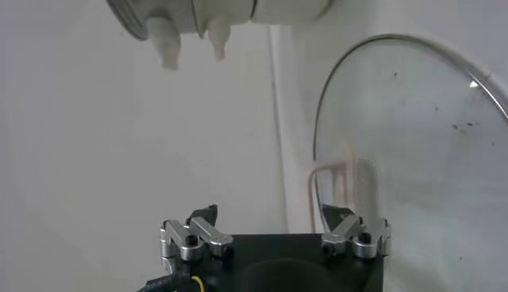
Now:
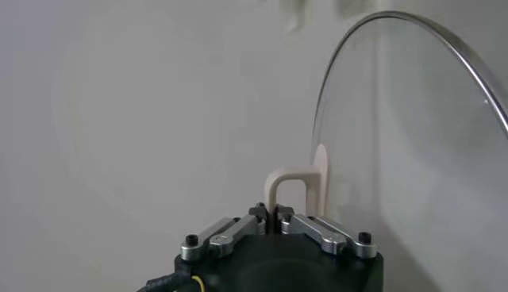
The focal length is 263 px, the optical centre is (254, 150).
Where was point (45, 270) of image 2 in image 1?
out of view
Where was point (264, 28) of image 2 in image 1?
[182, 57]
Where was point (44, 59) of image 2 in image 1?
out of view
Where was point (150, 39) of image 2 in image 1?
[61, 64]
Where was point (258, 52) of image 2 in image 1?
[176, 80]
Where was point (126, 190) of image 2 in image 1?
[31, 225]
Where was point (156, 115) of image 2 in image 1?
[69, 142]
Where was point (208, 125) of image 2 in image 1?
[127, 151]
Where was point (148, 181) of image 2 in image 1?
[59, 213]
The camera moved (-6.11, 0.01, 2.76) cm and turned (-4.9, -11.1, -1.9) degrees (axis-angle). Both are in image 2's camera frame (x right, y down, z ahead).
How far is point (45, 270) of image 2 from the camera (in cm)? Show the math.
Same point in image 1: out of view, so can't triangulate
Depth ≈ 68.1 cm
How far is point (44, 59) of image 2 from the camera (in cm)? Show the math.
Same point in image 1: out of view, so can't triangulate
Depth ≈ 59.1 cm
